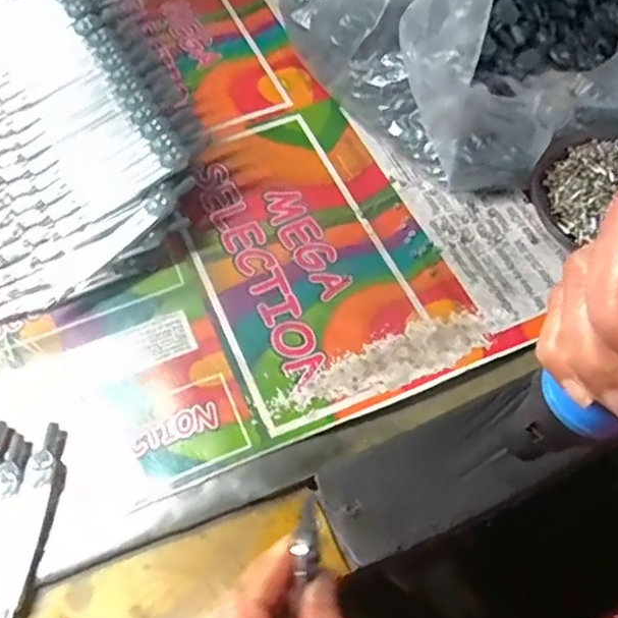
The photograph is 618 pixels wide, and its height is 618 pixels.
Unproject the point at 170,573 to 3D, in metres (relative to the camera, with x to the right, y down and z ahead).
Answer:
(-0.064, 0.124, 0.278)

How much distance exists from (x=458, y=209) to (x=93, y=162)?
229mm

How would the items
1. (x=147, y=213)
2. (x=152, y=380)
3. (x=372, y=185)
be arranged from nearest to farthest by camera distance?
(x=152, y=380), (x=147, y=213), (x=372, y=185)

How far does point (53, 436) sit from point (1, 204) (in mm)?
165

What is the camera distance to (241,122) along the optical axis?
442 millimetres

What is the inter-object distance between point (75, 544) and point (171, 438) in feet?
0.217

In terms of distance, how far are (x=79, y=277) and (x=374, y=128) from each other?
8.38 inches

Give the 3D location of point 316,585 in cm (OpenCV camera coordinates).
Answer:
(0.3, 10.9, 23.3)

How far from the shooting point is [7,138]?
41.8 cm

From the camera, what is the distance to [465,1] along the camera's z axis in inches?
14.98

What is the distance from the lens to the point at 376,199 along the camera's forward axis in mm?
398

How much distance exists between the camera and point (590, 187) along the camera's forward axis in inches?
14.57

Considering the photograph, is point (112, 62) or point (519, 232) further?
point (112, 62)

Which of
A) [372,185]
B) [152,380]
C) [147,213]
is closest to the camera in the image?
[152,380]

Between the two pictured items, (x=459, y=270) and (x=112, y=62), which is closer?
(x=459, y=270)

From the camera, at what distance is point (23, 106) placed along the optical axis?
428 mm

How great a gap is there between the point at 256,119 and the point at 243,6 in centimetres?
13.7

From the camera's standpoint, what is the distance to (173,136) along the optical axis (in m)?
0.385

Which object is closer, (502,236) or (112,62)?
(502,236)

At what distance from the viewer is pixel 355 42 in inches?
15.94

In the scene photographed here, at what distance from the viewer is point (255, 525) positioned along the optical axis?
289mm

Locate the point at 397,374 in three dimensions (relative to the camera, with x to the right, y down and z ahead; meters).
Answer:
(0.048, 0.036, 0.326)
